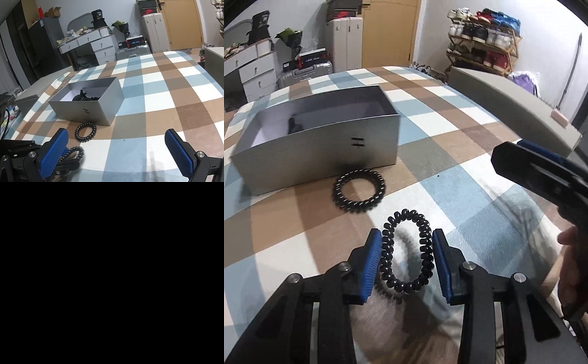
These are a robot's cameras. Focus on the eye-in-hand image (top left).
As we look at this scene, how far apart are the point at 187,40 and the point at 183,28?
26.2cm

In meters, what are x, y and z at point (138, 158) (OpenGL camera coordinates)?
(0.039, -0.100, -0.147)

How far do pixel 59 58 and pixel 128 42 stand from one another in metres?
1.290

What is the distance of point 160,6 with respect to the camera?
5.016 ft

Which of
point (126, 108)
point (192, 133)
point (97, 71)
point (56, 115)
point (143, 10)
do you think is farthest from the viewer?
point (143, 10)

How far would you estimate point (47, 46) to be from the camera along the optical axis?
5.879 ft

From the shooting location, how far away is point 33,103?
0.535 metres

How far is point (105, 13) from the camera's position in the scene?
1786 millimetres

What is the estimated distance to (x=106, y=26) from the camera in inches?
63.77

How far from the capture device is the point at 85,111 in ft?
0.761

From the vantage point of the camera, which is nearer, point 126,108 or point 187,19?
point 126,108

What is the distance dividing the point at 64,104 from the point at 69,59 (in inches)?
79.43

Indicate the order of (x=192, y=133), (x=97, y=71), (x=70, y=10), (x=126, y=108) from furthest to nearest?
(x=70, y=10)
(x=97, y=71)
(x=126, y=108)
(x=192, y=133)

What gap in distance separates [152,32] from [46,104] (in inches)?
61.44

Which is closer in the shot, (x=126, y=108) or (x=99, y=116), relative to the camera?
(x=99, y=116)

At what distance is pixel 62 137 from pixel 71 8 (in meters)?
2.538

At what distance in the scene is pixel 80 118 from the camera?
0.261 m

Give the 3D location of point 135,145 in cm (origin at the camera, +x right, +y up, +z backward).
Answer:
(3.8, -8.8, -17.0)

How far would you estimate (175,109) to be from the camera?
20.6 centimetres

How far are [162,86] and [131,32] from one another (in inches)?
76.17

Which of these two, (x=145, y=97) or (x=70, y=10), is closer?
(x=145, y=97)

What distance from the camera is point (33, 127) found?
1.047 ft

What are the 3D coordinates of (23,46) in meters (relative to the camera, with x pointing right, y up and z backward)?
(-2.023, 1.041, -1.934)
